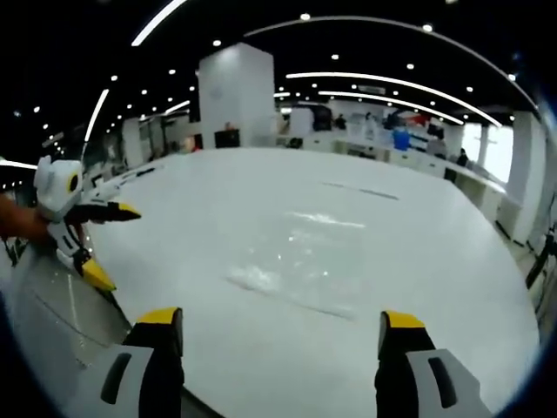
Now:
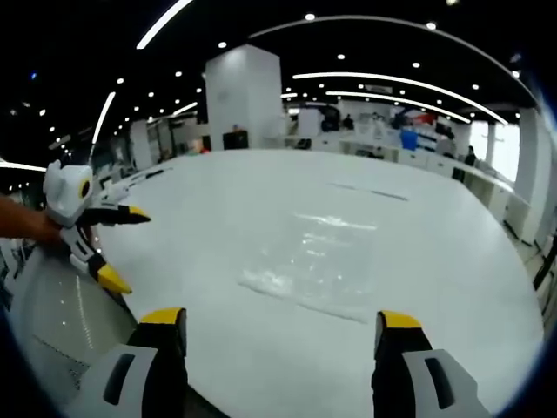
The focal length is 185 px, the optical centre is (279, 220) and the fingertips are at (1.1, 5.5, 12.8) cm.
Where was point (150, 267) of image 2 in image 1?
[140, 265]
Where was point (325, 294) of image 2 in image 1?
[313, 291]
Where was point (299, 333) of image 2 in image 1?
[288, 330]
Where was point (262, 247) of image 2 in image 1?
[250, 245]
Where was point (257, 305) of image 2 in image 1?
[245, 301]
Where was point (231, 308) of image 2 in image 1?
[220, 305]
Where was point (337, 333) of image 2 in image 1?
[326, 329]
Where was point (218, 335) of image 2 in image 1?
[208, 332]
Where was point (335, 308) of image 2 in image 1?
[323, 305]
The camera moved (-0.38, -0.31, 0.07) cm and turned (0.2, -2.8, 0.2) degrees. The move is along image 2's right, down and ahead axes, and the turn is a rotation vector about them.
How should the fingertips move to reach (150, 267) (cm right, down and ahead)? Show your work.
Match in image 1: (140, 265)
Lens distortion: too large to triangulate
Depth ≈ 25.2 cm
Right of the camera ≈ -21.9 cm
Down from the camera ≈ 8.0 cm
Offset = (right, down, depth) − fingertips = (-21.9, 8.0, 25.2) − (1.1, 5.5, 12.8) = (-23.0, 2.5, 12.4) cm
If I closed now, would that point be between the fingertips? no
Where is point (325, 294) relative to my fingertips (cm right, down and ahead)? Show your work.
Match in image 1: (313, 291)
Lens distortion: small
With the camera's turn undone = (313, 291) rotated by (-0.2, 2.8, -0.2) degrees = (323, 292)
Shift in x = 323 − 325 = -2 px, too small to triangulate
Depth ≈ 21.0 cm
Right of the camera ≈ 5.7 cm
Down from the camera ≈ 9.1 cm
Offset = (right, down, depth) − fingertips = (5.7, 9.1, 21.0) − (1.1, 5.5, 12.8) = (4.6, 3.6, 8.2) cm
If I closed now, would that point be between the fingertips? no
